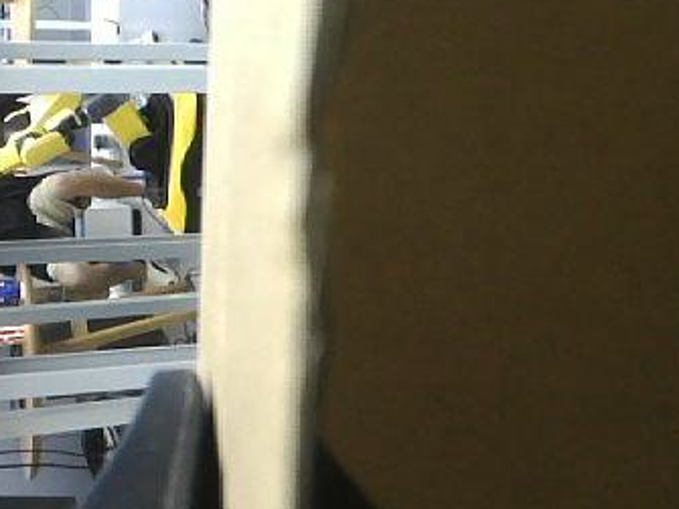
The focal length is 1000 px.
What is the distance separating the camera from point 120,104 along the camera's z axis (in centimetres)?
345.2

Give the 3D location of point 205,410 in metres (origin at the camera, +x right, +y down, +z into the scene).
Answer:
(-0.014, 0.016, 0.105)

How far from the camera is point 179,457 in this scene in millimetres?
94

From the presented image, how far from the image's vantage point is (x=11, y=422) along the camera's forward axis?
6.366ft

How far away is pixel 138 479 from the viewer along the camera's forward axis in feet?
0.296

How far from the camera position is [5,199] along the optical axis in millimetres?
3370

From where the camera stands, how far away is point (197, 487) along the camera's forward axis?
9.3 cm

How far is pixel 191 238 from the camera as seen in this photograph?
10.128 feet

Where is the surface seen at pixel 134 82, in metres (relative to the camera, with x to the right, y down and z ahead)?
(-0.359, -0.304, 1.725)

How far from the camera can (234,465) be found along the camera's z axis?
0.329 feet

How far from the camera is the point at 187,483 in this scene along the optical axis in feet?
0.298

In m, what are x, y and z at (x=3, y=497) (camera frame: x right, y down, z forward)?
(-0.609, 0.442, 1.802)
